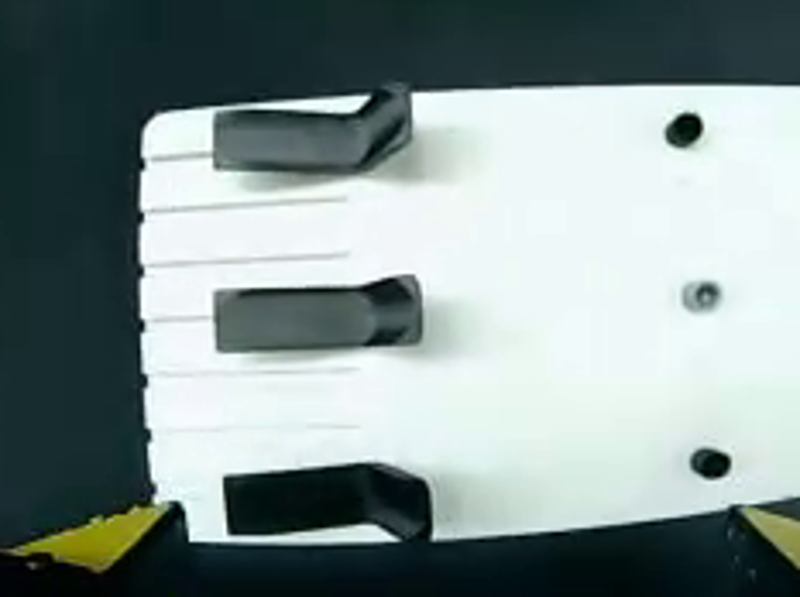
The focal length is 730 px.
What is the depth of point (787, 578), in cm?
7.7
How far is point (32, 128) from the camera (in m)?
0.262
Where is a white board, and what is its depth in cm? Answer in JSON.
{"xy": [561, 385], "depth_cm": 24.5}
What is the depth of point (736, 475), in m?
0.242
